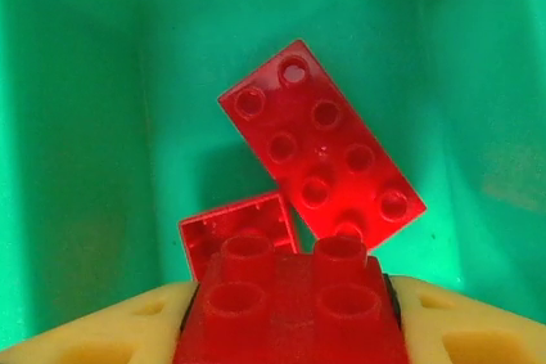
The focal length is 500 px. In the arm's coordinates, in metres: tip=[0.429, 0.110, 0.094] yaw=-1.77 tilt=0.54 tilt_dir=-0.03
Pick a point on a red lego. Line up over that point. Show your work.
Red lego: pixel (292, 322)
Where the gripper would land: (288, 305)
Offset right in the picture ≈ 0.002 m
Offset up in the picture ≈ 0.005 m (measured parallel to the ground, though from here the point appears below the landing spot)
Picture right, in the arm's axes = (cos(yaw), sin(yaw)) = (cos(-1.77), sin(-1.77)) = (-0.198, -0.980)
Picture up, in the arm's axes = (-sin(yaw), cos(yaw)) = (0.980, -0.198)
Move = offset right × picture right + offset up × picture up = 0.002 × (-0.198, -0.980) + 0.005 × (0.980, -0.198) = (0.005, -0.003) m
Goal = tip + move = (0.429, 0.110) + (0.005, -0.003) = (0.434, 0.107) m
Length of the move = √(0.005² + (-0.003)²) = 0.006 m
Lined up to begin with (within 0.02 m)? 0.006 < 0.02, so yes
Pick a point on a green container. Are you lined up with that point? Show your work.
Green container: pixel (49, 63)
Where the gripper would land: (288, 305)
Offset right in the picture ≈ -0.057 m
Offset up in the picture ≈ 0.051 m
Picture right, in the arm's axes = (cos(yaw), sin(yaw)) = (cos(-1.77), sin(-1.77)) = (-0.198, -0.980)
Picture up, in the arm's axes = (-sin(yaw), cos(yaw)) = (0.980, -0.198)
Move = offset right × picture right + offset up × picture up = -0.057 × (-0.198, -0.980) + 0.051 × (0.980, -0.198) = (0.061, 0.046) m
Goal = tip + move = (0.429, 0.110) + (0.061, 0.046) = (0.490, 0.156) m
Length of the move = √(0.061² + 0.046²) = 0.076 m
Lined up (within 0.02 m)? 0.076 ≥ 0.02, so no
